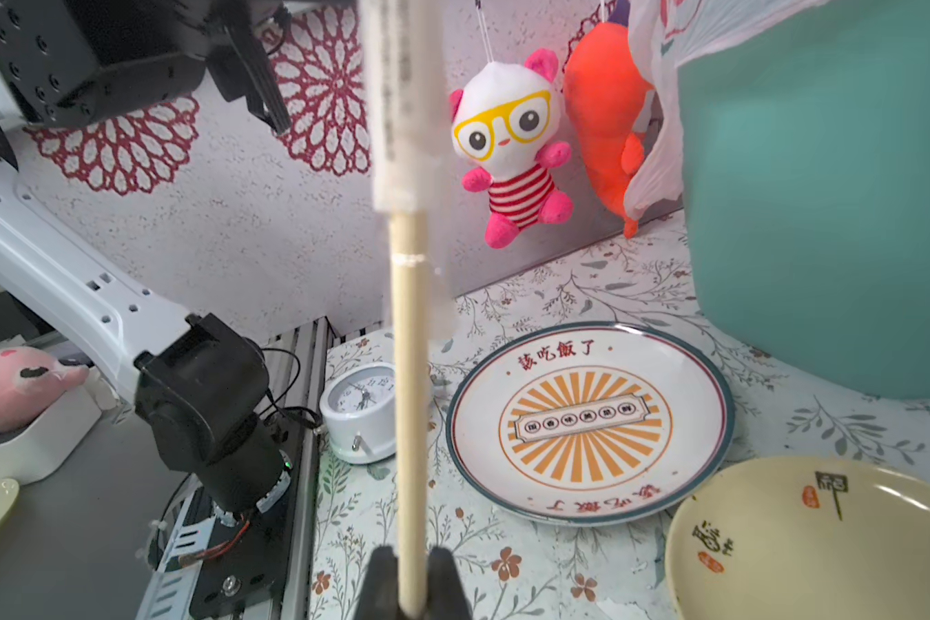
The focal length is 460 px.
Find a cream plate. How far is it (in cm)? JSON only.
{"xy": [880, 611], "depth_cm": 20.8}
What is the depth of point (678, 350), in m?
0.36
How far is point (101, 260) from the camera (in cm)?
34.1
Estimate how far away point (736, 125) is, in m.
0.28
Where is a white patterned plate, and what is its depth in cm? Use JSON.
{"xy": [590, 424], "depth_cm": 34.9}
